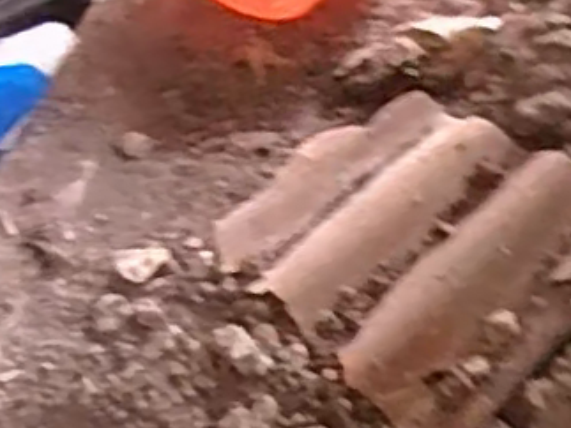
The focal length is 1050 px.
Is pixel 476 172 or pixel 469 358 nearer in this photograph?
pixel 469 358

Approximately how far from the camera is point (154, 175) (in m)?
0.875

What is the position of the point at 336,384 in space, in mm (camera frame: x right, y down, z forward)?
(34, 115, 711)

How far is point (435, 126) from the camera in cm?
85.6

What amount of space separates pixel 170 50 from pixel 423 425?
459 mm

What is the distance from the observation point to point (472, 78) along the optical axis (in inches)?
36.15

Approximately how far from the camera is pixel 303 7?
1.035 m

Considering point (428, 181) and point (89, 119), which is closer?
point (428, 181)

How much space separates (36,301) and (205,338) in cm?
13.3

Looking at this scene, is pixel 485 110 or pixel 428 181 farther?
pixel 485 110

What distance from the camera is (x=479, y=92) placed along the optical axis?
0.909 m

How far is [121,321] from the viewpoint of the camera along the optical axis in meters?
0.749

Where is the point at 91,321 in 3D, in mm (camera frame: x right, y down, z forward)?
(-138, 76, 749)

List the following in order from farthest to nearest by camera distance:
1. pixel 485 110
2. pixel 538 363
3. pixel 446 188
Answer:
pixel 485 110 > pixel 446 188 > pixel 538 363

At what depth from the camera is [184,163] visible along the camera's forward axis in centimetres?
89.0

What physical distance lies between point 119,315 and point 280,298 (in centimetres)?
11.5

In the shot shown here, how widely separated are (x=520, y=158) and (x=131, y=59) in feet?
1.286

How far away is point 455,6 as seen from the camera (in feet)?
3.350

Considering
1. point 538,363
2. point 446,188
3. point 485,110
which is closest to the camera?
point 538,363

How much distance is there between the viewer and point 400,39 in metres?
0.960

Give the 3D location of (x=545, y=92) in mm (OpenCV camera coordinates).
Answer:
(201, -94, 816)

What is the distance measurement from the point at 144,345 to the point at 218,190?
6.60 inches

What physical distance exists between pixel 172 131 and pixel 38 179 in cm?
12.3
